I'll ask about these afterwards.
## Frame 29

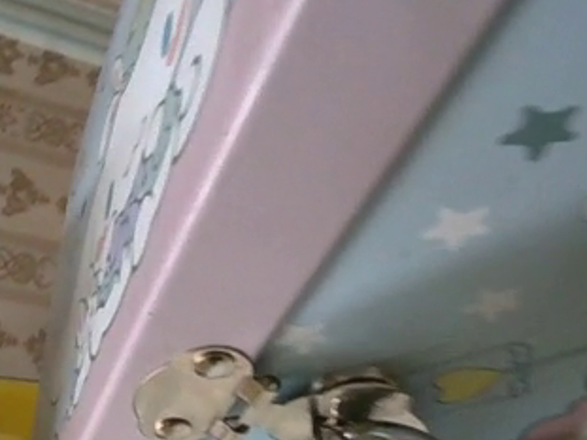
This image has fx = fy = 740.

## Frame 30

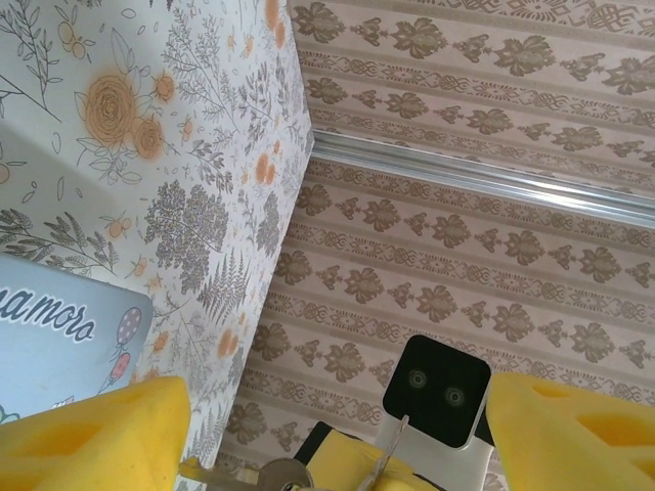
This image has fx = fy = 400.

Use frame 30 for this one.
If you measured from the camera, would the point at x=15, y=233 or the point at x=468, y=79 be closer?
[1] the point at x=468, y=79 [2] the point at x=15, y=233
[2]
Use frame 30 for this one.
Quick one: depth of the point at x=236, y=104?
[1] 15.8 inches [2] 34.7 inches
[1]
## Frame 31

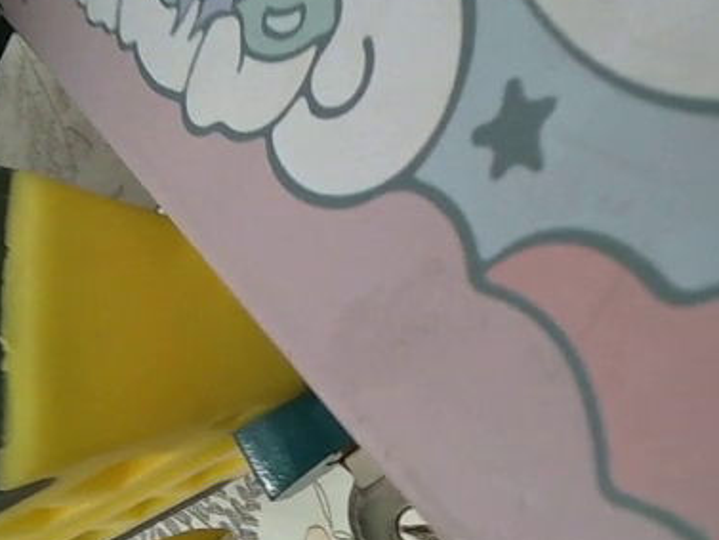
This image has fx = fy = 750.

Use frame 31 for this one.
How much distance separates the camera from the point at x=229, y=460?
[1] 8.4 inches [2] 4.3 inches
[2]
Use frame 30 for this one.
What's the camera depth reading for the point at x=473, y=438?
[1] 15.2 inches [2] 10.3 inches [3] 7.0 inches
[3]
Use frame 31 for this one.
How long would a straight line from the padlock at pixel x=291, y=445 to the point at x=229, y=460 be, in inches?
0.7 inches
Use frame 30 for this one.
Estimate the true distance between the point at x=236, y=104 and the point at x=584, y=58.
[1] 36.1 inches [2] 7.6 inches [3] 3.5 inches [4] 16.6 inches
[4]
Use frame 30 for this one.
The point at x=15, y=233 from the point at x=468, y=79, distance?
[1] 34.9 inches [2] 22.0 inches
[2]
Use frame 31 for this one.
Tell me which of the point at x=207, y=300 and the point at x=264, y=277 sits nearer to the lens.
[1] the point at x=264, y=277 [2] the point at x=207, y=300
[1]
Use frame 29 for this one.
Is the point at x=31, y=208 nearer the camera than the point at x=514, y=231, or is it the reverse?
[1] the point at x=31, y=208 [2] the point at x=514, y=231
[2]
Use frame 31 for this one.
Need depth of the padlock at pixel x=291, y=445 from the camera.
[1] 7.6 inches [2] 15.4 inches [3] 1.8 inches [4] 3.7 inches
[4]
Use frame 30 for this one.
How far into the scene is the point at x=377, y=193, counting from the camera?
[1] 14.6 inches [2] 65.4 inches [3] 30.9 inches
[3]
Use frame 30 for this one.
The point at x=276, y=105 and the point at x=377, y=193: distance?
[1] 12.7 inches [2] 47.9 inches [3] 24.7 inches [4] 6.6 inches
[1]
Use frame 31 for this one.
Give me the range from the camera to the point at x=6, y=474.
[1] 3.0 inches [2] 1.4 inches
[1]
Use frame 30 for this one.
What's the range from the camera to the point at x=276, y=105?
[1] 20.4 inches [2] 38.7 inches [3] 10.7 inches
[1]
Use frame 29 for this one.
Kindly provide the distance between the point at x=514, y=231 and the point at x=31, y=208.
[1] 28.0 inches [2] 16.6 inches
[1]
